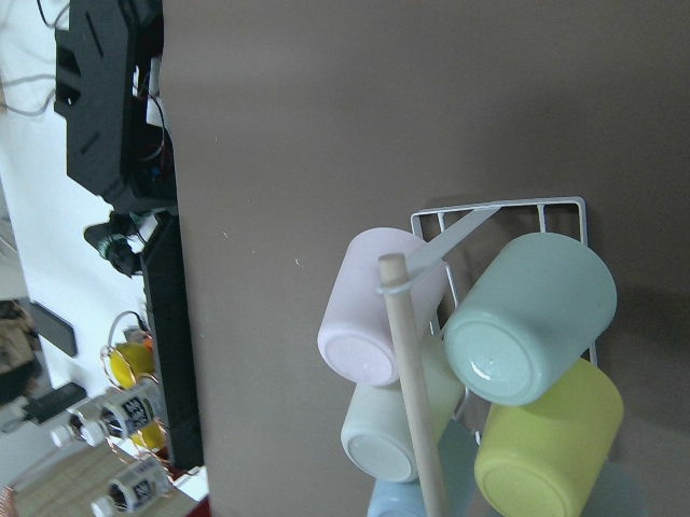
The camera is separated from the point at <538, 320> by twenty-four centimetres.
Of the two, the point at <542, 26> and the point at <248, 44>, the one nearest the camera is the point at <542, 26>.
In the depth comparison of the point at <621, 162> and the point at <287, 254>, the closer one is the point at <621, 162>.
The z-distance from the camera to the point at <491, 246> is thirty-nine centimetres.
